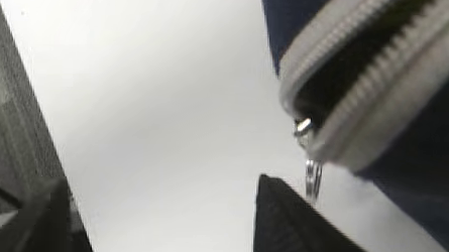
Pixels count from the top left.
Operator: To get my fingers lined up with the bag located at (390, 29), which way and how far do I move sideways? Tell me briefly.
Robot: About 3.8 centimetres right.
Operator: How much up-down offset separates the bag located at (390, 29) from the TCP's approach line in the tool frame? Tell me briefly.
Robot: Should be 5.1 centimetres up.
